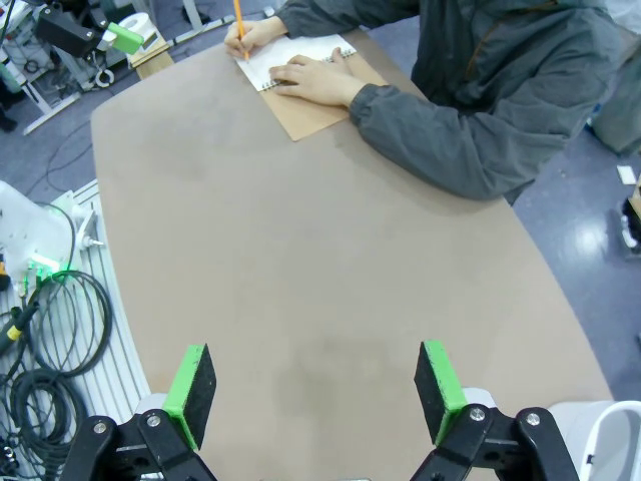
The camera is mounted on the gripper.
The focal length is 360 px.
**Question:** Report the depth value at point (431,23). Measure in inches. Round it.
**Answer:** about 23 in

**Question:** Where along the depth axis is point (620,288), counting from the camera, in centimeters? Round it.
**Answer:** about 130 cm

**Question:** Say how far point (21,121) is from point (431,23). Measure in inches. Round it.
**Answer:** about 110 in

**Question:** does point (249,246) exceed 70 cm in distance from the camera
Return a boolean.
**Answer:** false

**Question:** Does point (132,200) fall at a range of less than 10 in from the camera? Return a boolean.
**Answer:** false

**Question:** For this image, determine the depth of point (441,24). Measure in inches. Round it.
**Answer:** about 22 in

